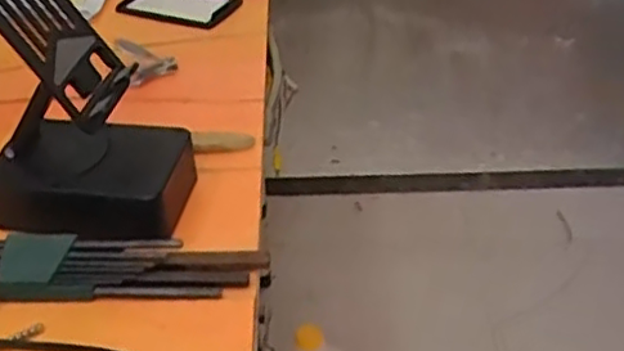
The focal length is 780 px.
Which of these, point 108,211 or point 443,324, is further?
point 443,324

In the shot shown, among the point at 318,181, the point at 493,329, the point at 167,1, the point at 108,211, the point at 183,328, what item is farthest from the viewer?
the point at 318,181

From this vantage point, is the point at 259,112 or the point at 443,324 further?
the point at 443,324

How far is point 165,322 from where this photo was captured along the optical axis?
0.412 metres

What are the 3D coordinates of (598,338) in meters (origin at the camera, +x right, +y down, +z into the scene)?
(0.391, 0.224, 1.130)

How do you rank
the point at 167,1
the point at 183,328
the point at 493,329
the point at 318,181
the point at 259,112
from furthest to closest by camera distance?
the point at 318,181 > the point at 493,329 > the point at 167,1 > the point at 259,112 > the point at 183,328

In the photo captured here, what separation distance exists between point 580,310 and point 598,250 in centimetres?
12.1

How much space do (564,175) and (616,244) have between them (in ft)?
0.619

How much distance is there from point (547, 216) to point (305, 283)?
16.43 inches

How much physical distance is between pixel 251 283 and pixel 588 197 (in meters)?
1.031

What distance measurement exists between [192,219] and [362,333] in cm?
65.3

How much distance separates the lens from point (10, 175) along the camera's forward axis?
0.473 meters

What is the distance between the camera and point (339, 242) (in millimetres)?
1287

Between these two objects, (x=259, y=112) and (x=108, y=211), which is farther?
(x=259, y=112)

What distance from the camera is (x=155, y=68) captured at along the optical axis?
24.97 inches

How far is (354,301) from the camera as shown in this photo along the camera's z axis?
1.171 meters

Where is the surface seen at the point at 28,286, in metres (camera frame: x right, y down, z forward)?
(-0.158, 0.062, 0.427)

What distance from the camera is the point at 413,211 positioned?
134.6 cm

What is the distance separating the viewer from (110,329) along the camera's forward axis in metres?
0.406

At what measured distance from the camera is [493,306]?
46.08 inches

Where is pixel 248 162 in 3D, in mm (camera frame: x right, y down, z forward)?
(-44, -9, 539)

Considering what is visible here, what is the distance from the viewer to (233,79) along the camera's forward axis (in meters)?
0.632

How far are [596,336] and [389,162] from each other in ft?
1.494
